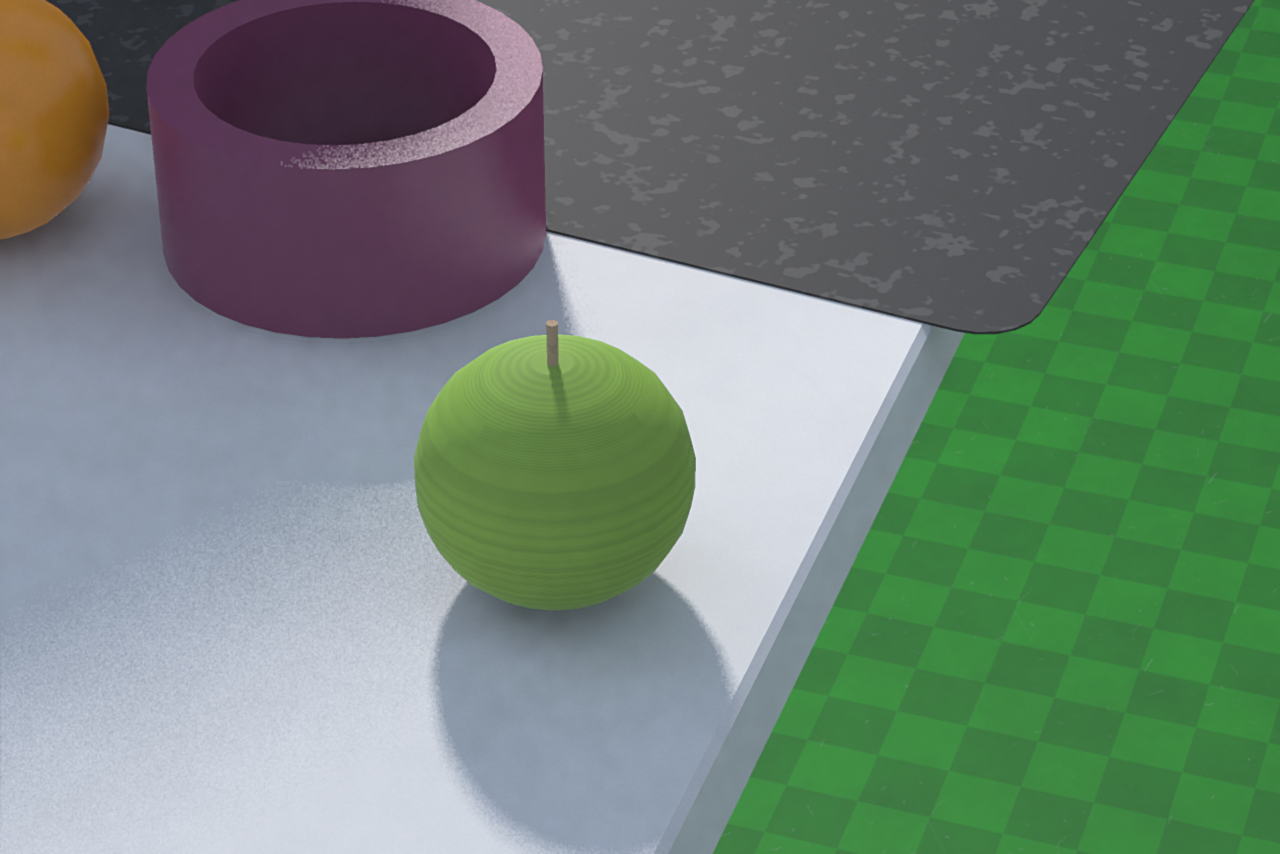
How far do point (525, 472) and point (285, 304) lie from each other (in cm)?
14.2

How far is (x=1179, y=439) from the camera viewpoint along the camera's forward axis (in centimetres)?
218.8

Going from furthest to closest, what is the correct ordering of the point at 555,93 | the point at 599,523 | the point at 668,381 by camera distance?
the point at 555,93
the point at 668,381
the point at 599,523

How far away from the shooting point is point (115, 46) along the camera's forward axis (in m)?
0.91

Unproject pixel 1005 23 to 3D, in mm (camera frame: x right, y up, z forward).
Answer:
(106, 117, 925)

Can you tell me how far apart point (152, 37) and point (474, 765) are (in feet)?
1.11

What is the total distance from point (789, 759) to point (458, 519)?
1.26 meters

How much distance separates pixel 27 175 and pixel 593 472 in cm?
20.8

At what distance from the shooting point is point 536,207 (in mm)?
808

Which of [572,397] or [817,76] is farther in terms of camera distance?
[817,76]

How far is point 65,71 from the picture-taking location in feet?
2.62

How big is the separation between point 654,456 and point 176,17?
12.52 inches

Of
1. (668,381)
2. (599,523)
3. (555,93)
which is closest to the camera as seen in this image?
(599,523)

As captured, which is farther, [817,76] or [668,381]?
[817,76]

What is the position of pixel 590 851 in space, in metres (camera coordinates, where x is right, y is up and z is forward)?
(-0.010, -0.084, 0.634)

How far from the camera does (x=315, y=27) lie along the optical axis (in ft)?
2.74

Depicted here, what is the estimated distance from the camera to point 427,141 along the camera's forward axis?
0.77 meters

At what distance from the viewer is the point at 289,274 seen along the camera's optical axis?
2.552 ft

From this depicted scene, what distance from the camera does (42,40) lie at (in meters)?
0.80

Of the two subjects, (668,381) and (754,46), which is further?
(754,46)

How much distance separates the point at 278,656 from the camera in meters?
0.69

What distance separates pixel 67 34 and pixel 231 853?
0.26m

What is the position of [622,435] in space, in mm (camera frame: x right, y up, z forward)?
(-4, -2, 667)
